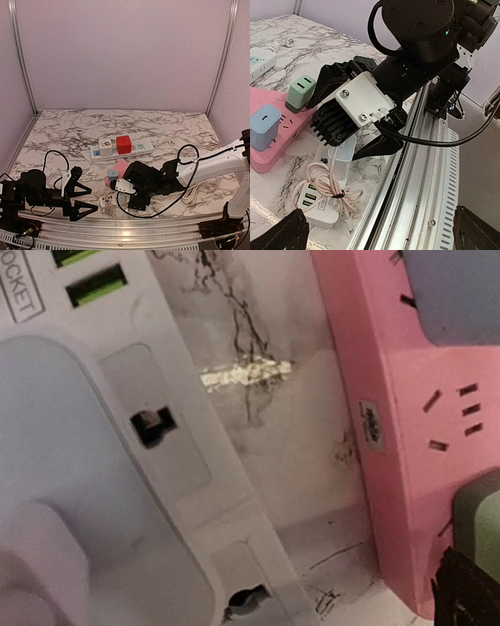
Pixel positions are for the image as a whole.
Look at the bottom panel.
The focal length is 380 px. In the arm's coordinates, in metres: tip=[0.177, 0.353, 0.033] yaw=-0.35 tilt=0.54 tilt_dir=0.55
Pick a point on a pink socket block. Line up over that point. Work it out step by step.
Pink socket block: at (488, 373)
Where the gripper would land: (233, 556)
Error right in the picture ≈ 0.073 m
Error up in the picture ≈ 0.057 m
Picture right, in the arm's axes = (cos(yaw), sin(yaw)) = (cos(-0.35), sin(-0.35)) = (0.939, -0.343)
Picture up, in the arm's axes = (-sin(yaw), cos(yaw)) = (0.343, 0.939)
Move = error right · picture right + error up · picture up = 0.073 · (0.939, -0.343) + 0.057 · (0.343, 0.939) = (0.088, 0.028) m
New position = tip + move = (0.177, 0.353) + (0.088, 0.028) = (0.265, 0.381) m
Length of the move = √(0.088² + 0.028²) = 0.092 m
Lined up already (within 0.02 m)? 0.092 ≥ 0.02, so no
